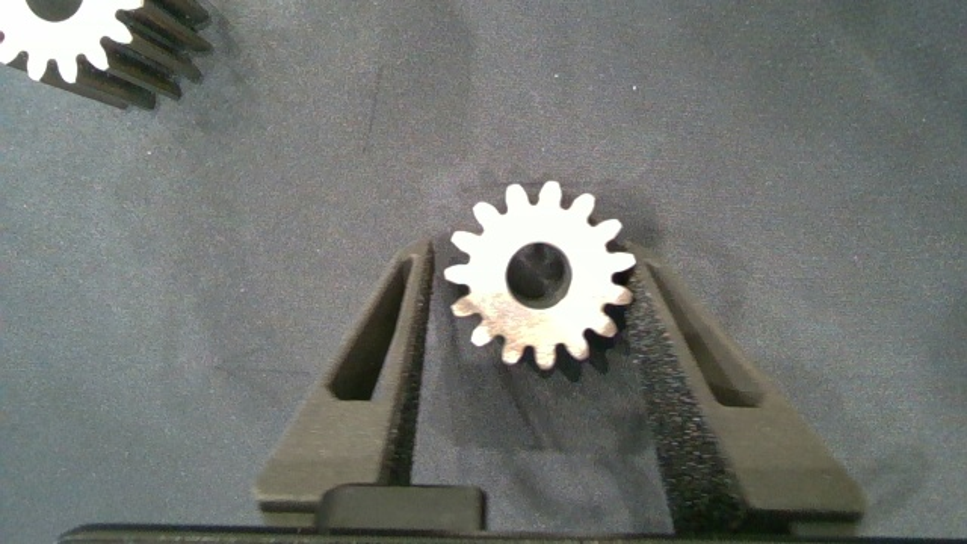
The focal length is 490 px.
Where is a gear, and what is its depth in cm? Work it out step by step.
Location: (541, 322)
Endpoints: (532, 349), (546, 183)
Size in the image = sqrt((546 - 532)^2 + (349 - 183)^2) = 167 px
Real size: about 3.8 cm
Depth = focal length * real size / size in the image = 490 * 3.8 / 167 = 11.1 cm
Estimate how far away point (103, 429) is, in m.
0.143
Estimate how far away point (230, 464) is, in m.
0.142
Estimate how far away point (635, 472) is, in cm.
13.6
